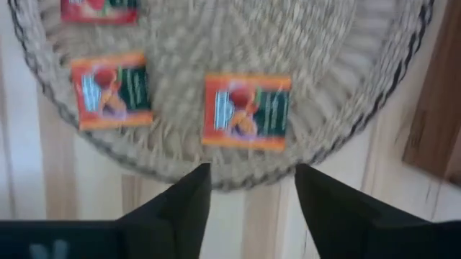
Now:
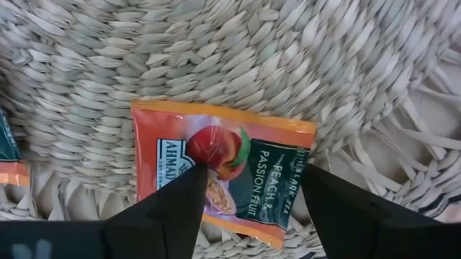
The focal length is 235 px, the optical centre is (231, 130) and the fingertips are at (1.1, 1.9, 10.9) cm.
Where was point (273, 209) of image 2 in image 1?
[276, 128]
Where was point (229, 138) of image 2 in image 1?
[250, 91]
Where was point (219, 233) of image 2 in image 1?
[246, 153]
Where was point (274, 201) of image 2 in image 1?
[276, 122]
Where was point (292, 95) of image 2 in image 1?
[277, 69]
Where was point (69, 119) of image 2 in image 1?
[172, 90]
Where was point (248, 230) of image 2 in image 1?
[262, 144]
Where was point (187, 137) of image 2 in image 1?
[229, 93]
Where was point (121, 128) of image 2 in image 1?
[196, 93]
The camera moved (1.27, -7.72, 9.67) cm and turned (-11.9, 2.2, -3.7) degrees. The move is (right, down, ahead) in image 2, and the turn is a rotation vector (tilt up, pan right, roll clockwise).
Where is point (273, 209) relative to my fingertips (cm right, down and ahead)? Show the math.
In image 1: (276, 128)
Lens distortion: small
Corrected for the turn = (276, 128) rotated by (11.9, -2.2, 3.7) degrees = (269, 81)
Disparity in y = 81 - 209 = -128 px
Pixels from centre = 81 - 130 = -49 px
Depth = (focal length * move down - pixels from centre * move ahead) / disparity = (235 * (-7.72) - (-49) * 9.67) / (-128) = (-1814.2 - (-473.83)) / (-128) = -1340.37 / (-128) = 10.5 cm
Right of the camera = (x - centre x) * depth / focal length = (273 - 231) * 10.5 / 235 = 1.9 cm
Down from the camera = (y - centre y) * depth / focal length = (209 - 130) * 10.5 / 235 = 3.5 cm
Offset = (right, down, depth) - fingertips = (1.9, 3.5, 10.5) - (1.1, 1.9, 10.9) = (0.8, 1.6, -0.4) cm
Between the fingers? maybe
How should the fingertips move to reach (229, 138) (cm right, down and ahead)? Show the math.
In image 1: (250, 91)
Lens distortion: small
Corrected for the turn = (250, 91) rotated by (11.9, -2.2, 3.7) degrees = (246, 40)
Disparity in y = 40 - 138 = -98 px
Pixels from centre = 40 - 130 = -90 px
Depth = (focal length * move down - pixels from centre * move ahead) / disparity = (235 * (-7.72) - (-90) * 9.67) / (-98) = (-1814.2 - (-870.3)) / (-98) = -943.9 / (-98) = 9.6 cm
Right of the camera = (x - centre x) * depth / focal length = (229 - 231) * 9.6 / 235 = -0.1 cm
Down from the camera = (y - centre y) * depth / focal length = (138 - 130) * 9.6 / 235 = 0.3 cm
Offset = (right, down, depth) - fingertips = (-0.1, 0.3, 9.6) - (1.1, 1.9, 10.9) = (-1.2, -1.6, -1.3) cm
Between the fingers? no
